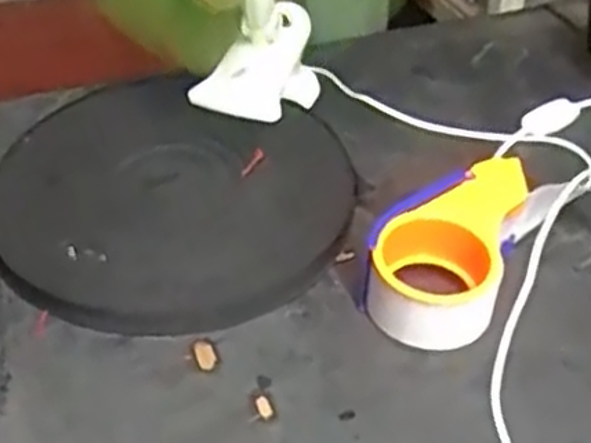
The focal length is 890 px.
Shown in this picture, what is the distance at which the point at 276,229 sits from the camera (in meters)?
0.648

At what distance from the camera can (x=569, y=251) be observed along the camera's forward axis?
26.85 inches

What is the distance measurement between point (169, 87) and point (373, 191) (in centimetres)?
20.8

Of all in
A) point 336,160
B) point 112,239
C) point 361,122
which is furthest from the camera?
point 361,122

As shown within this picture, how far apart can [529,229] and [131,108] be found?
332 millimetres

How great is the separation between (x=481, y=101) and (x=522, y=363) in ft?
1.055

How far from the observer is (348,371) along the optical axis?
1.906 feet

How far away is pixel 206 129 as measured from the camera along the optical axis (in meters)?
0.748

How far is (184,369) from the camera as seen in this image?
1.888 ft

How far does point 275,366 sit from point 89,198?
0.645 feet

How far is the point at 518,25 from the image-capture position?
94.9 centimetres

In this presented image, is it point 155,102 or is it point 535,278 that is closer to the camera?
point 535,278

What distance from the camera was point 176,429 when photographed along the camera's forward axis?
53.9cm

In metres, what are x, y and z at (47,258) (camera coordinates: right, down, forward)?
(-0.177, 0.027, 0.621)

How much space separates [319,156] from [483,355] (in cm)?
20.6

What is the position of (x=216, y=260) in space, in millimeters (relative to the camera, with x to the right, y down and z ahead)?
(-56, 27, 631)

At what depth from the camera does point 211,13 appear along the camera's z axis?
1.393 meters

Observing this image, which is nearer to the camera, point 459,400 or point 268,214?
point 459,400

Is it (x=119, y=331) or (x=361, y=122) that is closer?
(x=119, y=331)

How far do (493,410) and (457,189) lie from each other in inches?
6.17

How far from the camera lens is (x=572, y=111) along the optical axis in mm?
816

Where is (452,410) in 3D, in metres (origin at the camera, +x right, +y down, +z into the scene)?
(0.093, 0.114, 0.559)

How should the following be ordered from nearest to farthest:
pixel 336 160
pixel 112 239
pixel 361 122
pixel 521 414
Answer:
pixel 521 414, pixel 112 239, pixel 336 160, pixel 361 122
